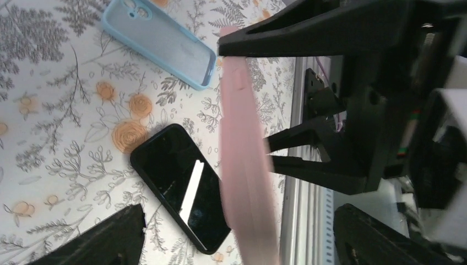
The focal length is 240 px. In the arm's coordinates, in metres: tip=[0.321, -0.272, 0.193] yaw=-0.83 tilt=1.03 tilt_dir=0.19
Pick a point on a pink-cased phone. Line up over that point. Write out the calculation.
Pink-cased phone: at (247, 197)
Where the gripper would land: (239, 218)
Gap right in the image ≈ -0.005 m (as if seen from straight overhead; perspective puts the point's pixel right of the landing spot)
Gap up in the image ≈ 0.007 m
Image right, in the arm's axes = (cos(yaw), sin(yaw)) = (cos(-0.83), sin(-0.83)) = (0.675, -0.738)
Image up, in the arm's axes = (-sin(yaw), cos(yaw)) = (0.738, 0.675)
Move = gap right * image right + gap up * image up = -0.005 * (0.675, -0.738) + 0.007 * (0.738, 0.675) = (0.002, 0.008) m
Goal = tip + move = (0.321, -0.272) + (0.002, 0.008) = (0.323, -0.264) m
Distance to move = sqrt(0.002^2 + 0.008^2) = 0.008 m
Lined up before the move (within 0.02 m)? 0.008 < 0.02, so yes
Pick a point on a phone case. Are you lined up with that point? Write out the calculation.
Phone case: at (136, 22)
Where the gripper would land: (239, 218)
Gap right in the image ≈ -0.015 m
Gap up in the image ≈ 0.239 m
Image right, in the arm's axes = (cos(yaw), sin(yaw)) = (cos(-0.83), sin(-0.83)) = (0.675, -0.738)
Image up, in the arm's axes = (-sin(yaw), cos(yaw)) = (0.738, 0.675)
Move = gap right * image right + gap up * image up = -0.015 * (0.675, -0.738) + 0.239 * (0.738, 0.675) = (0.166, 0.172) m
Goal = tip + move = (0.321, -0.272) + (0.166, 0.172) = (0.487, -0.100) m
Distance to move = sqrt(0.166^2 + 0.172^2) = 0.239 m
Lined up (within 0.02 m)? 0.239 >= 0.02, so no
